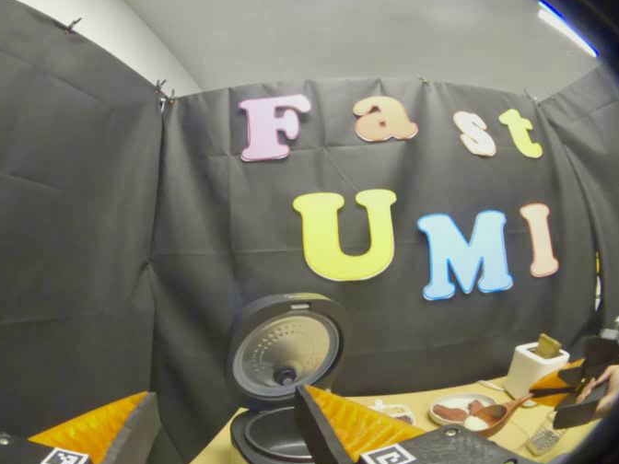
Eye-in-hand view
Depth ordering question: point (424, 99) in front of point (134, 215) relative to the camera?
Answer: no
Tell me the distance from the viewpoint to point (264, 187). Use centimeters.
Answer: 107.2 cm
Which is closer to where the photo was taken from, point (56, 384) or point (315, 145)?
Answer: point (56, 384)
